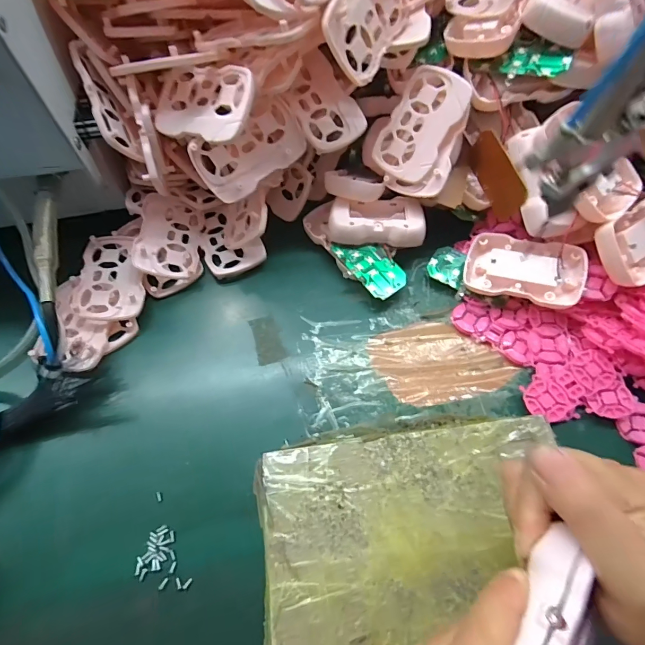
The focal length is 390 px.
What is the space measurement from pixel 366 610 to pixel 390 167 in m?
0.327

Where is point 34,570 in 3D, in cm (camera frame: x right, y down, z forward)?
(-18.8, 16.2, 25.3)

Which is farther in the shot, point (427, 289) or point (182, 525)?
point (427, 289)

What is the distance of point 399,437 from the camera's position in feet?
0.886

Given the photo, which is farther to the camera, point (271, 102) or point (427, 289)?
point (427, 289)

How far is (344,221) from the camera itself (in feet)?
1.129

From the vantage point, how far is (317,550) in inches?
9.38

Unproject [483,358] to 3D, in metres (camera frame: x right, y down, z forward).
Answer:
(0.136, 0.030, 0.326)

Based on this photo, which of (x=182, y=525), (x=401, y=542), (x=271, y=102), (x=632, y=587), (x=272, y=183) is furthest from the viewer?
(x=272, y=183)

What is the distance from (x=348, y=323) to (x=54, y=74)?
0.286 m

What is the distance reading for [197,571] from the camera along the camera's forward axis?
0.252 m

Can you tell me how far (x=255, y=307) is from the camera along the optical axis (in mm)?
347

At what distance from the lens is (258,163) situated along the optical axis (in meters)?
0.315

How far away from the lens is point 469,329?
33.4 cm

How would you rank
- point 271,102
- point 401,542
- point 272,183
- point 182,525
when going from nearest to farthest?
point 401,542 → point 182,525 → point 271,102 → point 272,183

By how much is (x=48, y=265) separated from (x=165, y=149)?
0.462 feet

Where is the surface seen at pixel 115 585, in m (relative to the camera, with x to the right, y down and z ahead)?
(-0.131, 0.167, 0.245)

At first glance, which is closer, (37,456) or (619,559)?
(619,559)

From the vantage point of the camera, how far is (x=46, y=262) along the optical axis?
11.40 inches

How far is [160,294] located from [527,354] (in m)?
0.321

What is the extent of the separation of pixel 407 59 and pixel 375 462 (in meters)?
0.317

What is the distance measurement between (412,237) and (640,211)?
17.5 centimetres

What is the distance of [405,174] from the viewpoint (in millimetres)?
338
